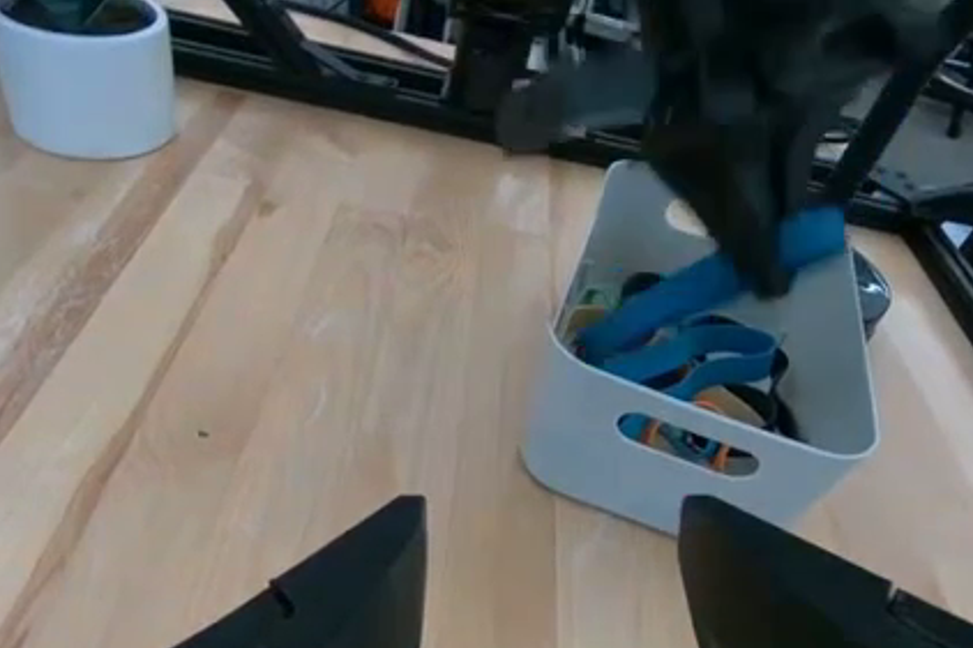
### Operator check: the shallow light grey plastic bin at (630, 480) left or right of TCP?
Right

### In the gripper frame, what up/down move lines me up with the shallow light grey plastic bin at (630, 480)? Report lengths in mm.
Down 90 millimetres

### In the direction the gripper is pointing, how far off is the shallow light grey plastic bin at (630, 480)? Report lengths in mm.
Around 191 millimetres

